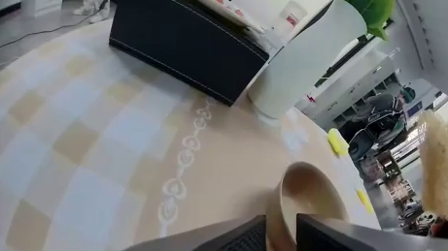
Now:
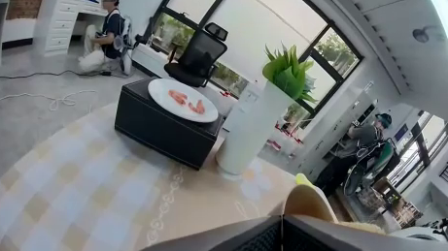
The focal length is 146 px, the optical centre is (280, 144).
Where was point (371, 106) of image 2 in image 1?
[393, 74]
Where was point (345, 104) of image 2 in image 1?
[366, 67]
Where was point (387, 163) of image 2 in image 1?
[395, 137]
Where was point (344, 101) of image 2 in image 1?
[365, 63]
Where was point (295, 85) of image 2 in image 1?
[379, 9]
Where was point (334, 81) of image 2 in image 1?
[357, 41]
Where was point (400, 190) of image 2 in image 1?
[401, 166]
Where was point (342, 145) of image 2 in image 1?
[355, 110]
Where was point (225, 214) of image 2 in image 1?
[271, 168]
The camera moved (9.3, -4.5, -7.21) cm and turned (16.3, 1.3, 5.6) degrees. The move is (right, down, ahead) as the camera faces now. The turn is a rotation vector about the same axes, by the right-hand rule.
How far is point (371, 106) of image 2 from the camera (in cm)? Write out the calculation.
Match in image 1: (393, 74)
Lens distortion: too large to triangulate
Depth: about 226.8 cm
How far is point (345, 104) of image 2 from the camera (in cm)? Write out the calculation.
Match in image 1: (366, 67)
Lens distortion: too large to triangulate
Depth: about 228.3 cm
